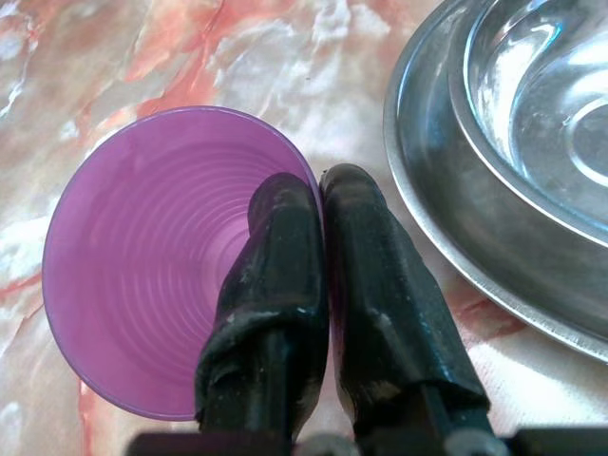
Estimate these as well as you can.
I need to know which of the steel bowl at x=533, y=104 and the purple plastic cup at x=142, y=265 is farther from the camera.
the steel bowl
